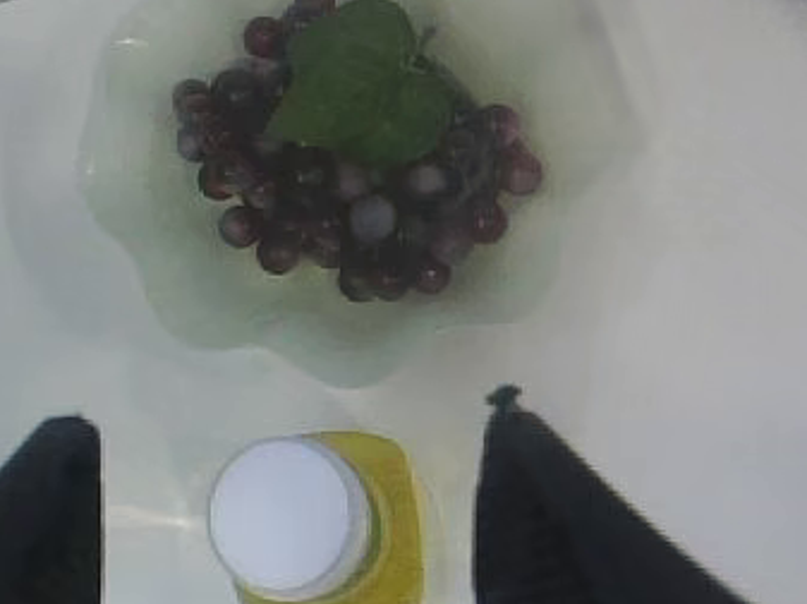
gripper line-up move for the yellow bottle: Right by 1 cm, down by 11 cm.
the yellow bottle ahead of fingertips along the tool axis: 15 cm.
